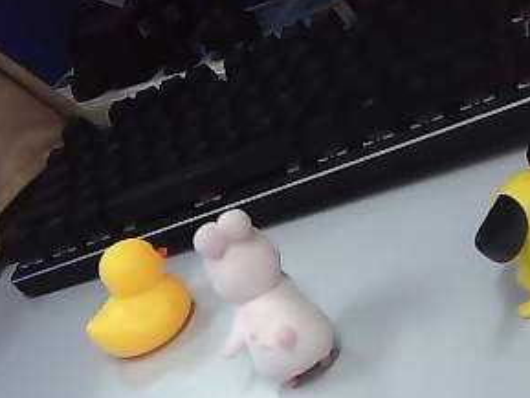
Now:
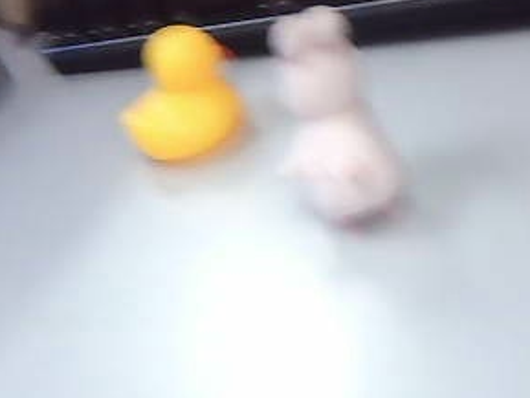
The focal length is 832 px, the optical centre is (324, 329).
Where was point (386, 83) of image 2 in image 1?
[312, 249]
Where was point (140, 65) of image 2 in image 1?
[99, 277]
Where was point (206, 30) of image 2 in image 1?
[150, 236]
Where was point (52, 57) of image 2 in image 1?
[24, 283]
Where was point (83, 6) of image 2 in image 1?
[43, 235]
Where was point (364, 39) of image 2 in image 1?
[286, 217]
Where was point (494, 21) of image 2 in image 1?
[395, 177]
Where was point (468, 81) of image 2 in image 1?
[382, 234]
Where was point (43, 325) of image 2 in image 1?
out of view
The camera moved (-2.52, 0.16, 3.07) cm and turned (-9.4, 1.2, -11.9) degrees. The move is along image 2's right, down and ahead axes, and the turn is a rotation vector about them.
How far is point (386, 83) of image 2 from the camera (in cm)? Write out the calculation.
Match in image 1: (312, 249)
Lens distortion: small
Without the rotation = (312, 249) rotated by (9.4, -1.2, 11.9) degrees = (326, 106)
Parallax in x = 326 − 386 = -60 px
Pixels from centre = 326 − 324 = 2 px
Depth = (focal length × move right − pixels from centre × move ahead) / parallax = (832 × (-2.52) − 2 × 3.07) / (-60) = (-2096.64 − 6.14) / (-60) = -2102.78 / (-60) = 35.0 cm
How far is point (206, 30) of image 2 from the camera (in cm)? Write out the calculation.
Match in image 1: (150, 236)
Lens distortion: small
Without the rotation = (150, 236) rotated by (9.4, -1.2, 11.9) degrees = (164, 56)
Parallax in x = 164 − 206 = -42 px
Pixels from centre = 164 − 324 = -160 px
Depth = (focal length × move right − pixels from centre × move ahead) / parallax = (832 × (-2.52) − (-160) × 3.07) / (-42) = (-2096.64 − (-491.2)) / (-42) = -1605.44 / (-42) = 38.2 cm
